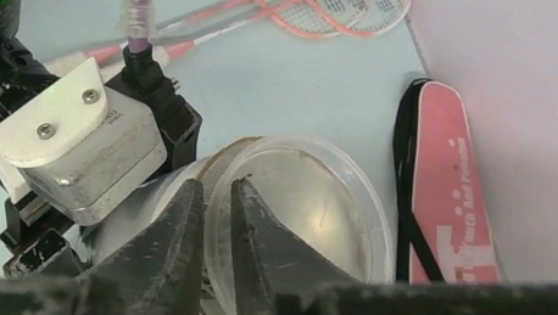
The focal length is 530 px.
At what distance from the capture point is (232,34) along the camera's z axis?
67.0 cm

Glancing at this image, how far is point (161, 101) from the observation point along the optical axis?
0.186m

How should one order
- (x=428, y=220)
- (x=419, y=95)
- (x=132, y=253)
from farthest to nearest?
(x=419, y=95)
(x=428, y=220)
(x=132, y=253)

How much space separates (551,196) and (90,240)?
28.28 inches

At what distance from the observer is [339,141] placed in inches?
28.26

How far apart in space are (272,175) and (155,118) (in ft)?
0.165

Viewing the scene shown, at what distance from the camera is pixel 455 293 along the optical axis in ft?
0.119

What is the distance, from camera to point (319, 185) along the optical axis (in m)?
0.178

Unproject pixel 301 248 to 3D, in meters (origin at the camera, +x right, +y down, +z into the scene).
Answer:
(0.004, 0.016, 0.095)

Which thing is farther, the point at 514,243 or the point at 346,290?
the point at 514,243

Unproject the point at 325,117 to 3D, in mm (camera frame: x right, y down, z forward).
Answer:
(60, -55, 717)

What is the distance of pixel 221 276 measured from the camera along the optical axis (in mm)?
148

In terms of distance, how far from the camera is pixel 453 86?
2.788ft

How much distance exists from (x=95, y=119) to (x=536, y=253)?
2.514 feet

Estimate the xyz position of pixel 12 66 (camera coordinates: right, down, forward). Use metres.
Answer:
(-0.125, -0.043, 0.231)

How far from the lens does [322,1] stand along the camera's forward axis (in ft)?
2.516

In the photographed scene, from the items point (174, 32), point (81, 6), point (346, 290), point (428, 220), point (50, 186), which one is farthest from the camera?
point (428, 220)

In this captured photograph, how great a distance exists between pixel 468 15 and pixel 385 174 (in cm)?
28.1

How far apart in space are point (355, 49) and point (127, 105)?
2.120 feet

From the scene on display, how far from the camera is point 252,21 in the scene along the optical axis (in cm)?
69.1

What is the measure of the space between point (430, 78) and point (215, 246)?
773 millimetres

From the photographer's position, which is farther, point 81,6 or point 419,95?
point 419,95
